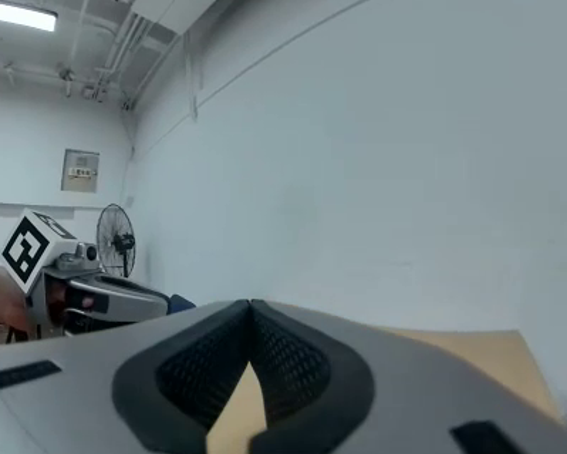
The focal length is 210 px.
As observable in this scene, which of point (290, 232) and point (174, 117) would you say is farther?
point (174, 117)

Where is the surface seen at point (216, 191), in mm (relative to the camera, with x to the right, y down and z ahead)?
(-422, -222, 1301)

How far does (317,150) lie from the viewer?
88.2 centimetres

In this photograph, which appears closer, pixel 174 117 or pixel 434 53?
pixel 434 53

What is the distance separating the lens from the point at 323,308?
895 mm

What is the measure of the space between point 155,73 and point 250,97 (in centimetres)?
182.3

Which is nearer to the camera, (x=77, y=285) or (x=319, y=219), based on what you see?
(x=77, y=285)

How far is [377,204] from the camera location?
756 mm

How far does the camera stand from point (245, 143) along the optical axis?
1138 millimetres

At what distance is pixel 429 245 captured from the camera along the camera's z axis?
0.659 m

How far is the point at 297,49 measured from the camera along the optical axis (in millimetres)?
888

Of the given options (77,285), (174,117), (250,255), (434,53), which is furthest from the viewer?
(174,117)

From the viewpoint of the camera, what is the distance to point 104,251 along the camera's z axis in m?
1.846

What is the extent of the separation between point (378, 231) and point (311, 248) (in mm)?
284

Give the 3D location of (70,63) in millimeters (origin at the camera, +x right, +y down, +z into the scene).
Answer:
(-2308, -1732, 1229)

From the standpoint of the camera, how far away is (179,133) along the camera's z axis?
158.9 cm

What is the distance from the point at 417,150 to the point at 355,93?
0.337 m

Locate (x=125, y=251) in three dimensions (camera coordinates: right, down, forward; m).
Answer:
(-1.545, 0.287, 1.806)

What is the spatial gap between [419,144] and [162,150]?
6.764ft

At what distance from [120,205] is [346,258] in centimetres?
292.1

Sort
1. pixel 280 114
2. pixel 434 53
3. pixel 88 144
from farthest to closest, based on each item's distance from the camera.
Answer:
pixel 88 144
pixel 280 114
pixel 434 53

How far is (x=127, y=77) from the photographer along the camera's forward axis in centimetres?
189.6

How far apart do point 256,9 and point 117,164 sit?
102.35 inches
